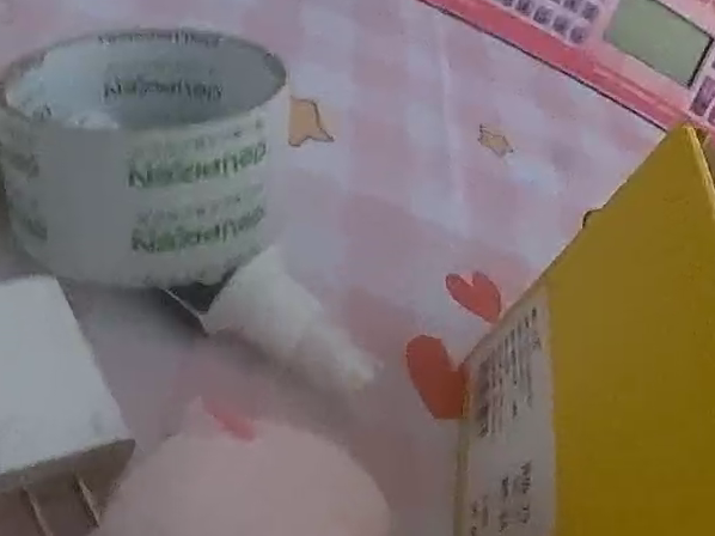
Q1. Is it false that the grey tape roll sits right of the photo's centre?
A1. yes

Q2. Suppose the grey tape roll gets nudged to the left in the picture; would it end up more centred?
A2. no

